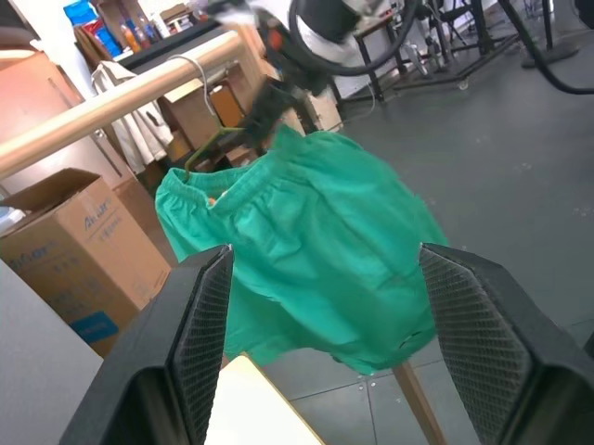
If I'm looking through this camera, how far away is the spot at (103, 370)? Reply in plain English. That's 60mm.
Find the teal-green shorts. Give the pixel, then the depth in mm. (316, 250), 382mm
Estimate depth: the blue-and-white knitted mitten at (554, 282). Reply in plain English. I can't find the blue-and-white knitted mitten in this picture.
How distant is the spot at (336, 221) from the spot at (342, 231)? Reply in plain English. Roughly 12mm in a straight line.
